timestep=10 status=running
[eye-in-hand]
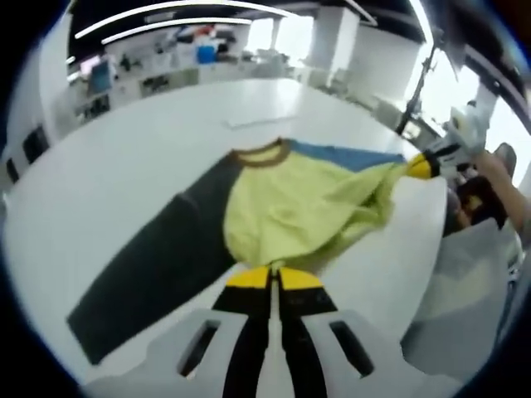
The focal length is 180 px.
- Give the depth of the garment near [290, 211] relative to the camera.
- 25.7 cm.
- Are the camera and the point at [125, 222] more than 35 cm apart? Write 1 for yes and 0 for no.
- 0
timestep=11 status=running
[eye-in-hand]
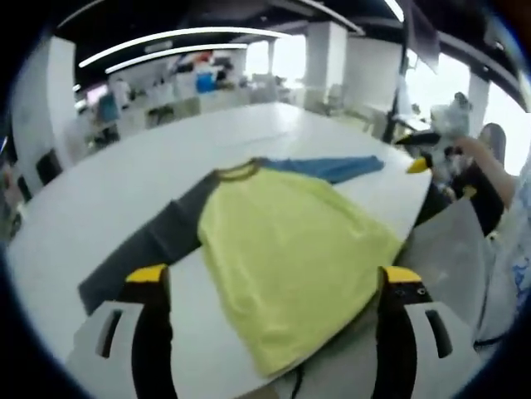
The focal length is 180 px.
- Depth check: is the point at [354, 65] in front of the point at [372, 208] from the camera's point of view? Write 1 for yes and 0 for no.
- 0
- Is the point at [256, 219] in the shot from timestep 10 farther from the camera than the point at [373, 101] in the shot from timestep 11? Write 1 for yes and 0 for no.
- 0
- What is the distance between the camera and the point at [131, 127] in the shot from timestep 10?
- 41.1 cm.
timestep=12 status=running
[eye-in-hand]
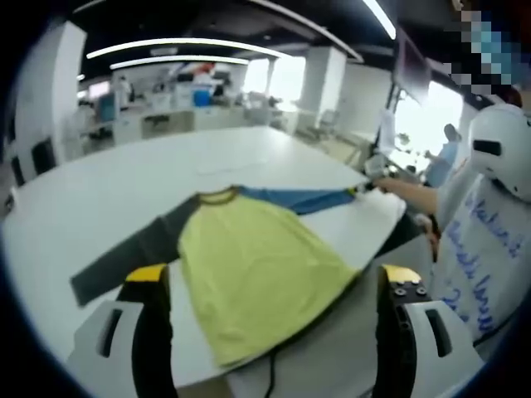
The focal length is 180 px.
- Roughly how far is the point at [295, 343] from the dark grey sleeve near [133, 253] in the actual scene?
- 37.7 cm.
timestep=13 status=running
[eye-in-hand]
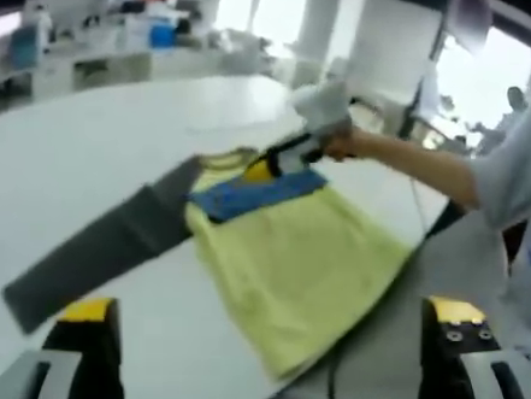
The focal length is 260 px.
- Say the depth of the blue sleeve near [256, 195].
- 47.9 cm.
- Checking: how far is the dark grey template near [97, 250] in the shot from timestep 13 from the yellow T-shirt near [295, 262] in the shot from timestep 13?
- 29.5 cm.
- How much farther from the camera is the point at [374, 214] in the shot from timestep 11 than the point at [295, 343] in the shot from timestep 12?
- 14.5 cm.
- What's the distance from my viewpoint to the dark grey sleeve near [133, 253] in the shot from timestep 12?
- 28.8 cm.
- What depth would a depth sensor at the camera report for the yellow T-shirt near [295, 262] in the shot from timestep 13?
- 37.2 cm.
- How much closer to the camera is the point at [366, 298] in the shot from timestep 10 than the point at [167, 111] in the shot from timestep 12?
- 167.9 cm.
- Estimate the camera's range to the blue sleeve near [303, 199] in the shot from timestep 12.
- 57.8 cm.
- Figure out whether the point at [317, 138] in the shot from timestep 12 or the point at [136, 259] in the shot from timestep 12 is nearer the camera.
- The point at [136, 259] in the shot from timestep 12.
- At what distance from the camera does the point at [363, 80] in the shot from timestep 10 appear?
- 339.3 cm.
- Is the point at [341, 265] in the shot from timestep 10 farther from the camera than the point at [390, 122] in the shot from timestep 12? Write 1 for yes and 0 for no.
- 0
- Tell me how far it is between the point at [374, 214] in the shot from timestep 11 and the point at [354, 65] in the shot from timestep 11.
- 497.7 cm.
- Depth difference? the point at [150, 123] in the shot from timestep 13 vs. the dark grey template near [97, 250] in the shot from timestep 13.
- 34.5 cm.
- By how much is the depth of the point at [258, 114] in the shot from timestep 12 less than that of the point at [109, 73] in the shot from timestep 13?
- 109.2 cm.
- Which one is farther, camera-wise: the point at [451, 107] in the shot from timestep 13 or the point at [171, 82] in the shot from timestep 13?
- The point at [451, 107] in the shot from timestep 13.
